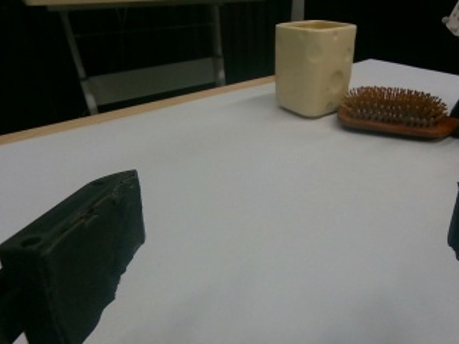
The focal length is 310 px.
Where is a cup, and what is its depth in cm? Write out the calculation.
Pixel: (314, 66)
Edge pixels: (276, 69), (350, 69)
Size in pixels = 350 - 276 = 74 px
True size ≈ 9.8 cm
Depth = focal length · true size / size in pixels = 310 · 9.8 / 74 = 41.1 cm
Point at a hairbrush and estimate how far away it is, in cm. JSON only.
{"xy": [422, 113], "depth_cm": 35.5}
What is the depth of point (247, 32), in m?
2.061
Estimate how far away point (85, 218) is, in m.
0.066
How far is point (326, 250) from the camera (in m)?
0.214
